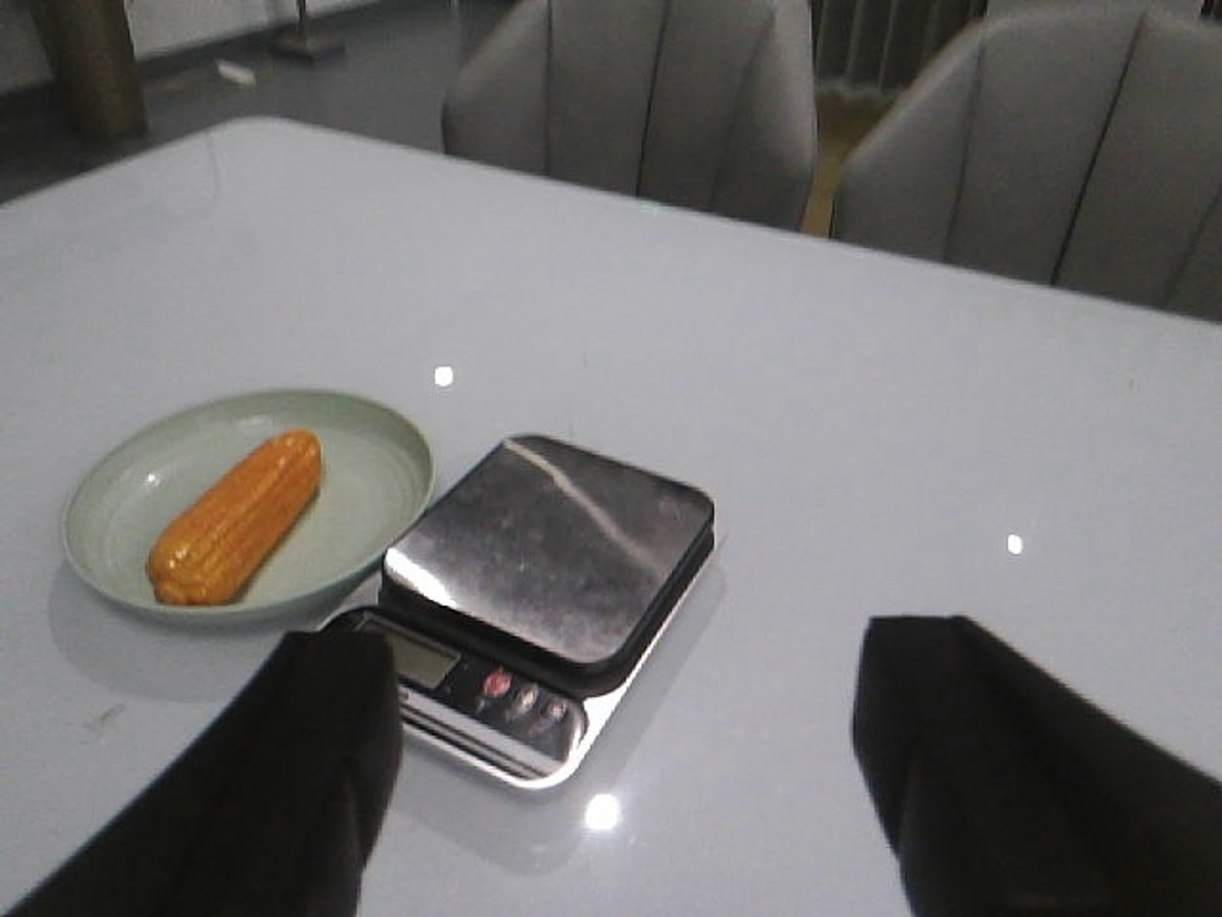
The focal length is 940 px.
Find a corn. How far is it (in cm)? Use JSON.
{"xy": [210, 553], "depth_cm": 46.5}
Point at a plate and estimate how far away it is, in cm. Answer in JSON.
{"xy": [375, 488], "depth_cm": 56.2}
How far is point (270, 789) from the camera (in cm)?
8.3
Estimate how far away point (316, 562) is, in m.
0.509
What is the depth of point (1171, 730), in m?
0.441
